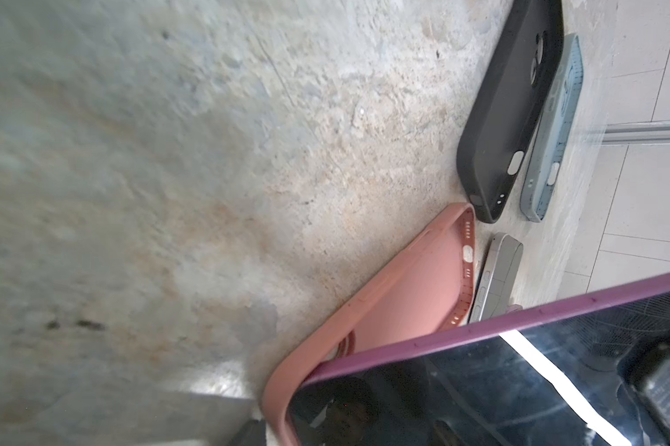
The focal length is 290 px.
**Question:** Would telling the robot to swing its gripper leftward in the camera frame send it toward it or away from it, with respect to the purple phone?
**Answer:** away from it

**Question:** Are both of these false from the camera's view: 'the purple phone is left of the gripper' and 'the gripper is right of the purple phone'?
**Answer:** yes

